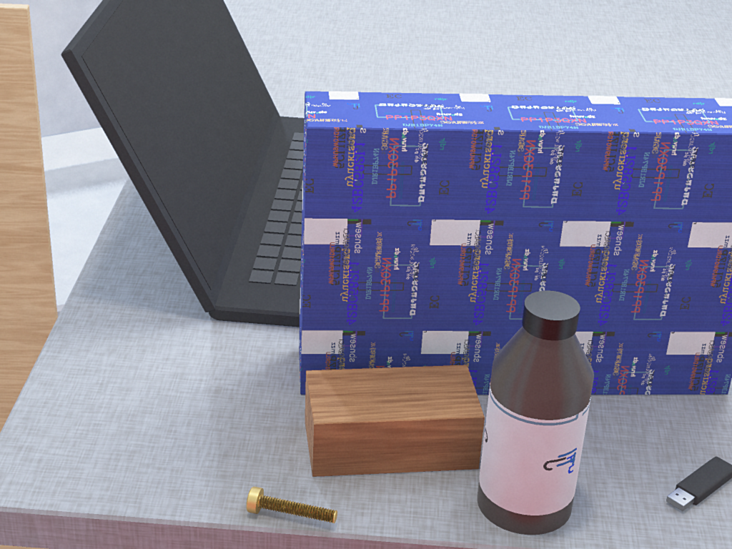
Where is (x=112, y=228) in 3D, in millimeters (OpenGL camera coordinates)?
(-203, 37, -1032)

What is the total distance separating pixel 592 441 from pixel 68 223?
4.279ft

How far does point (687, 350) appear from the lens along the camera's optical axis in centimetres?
85.2

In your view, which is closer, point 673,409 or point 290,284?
point 673,409

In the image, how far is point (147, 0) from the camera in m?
0.98

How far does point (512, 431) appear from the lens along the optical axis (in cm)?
71.4

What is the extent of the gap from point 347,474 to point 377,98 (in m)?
0.23

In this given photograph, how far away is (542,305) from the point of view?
697 mm

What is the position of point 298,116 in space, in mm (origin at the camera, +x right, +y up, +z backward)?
(-65, 151, -1234)

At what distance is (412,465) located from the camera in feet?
2.58

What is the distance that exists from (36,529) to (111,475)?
53 mm

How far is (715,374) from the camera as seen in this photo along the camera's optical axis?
34.00 inches

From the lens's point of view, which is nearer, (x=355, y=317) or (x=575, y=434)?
(x=575, y=434)

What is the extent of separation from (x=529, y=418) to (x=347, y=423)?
11.7 centimetres

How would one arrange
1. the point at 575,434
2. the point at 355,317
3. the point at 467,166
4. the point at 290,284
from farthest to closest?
the point at 290,284 → the point at 355,317 → the point at 467,166 → the point at 575,434

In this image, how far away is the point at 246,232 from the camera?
1011 millimetres

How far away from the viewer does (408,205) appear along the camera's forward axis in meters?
0.78

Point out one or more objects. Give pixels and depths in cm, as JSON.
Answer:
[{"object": "block", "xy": [392, 420], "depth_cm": 76.6}, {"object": "box", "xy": [514, 223], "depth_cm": 79.4}]
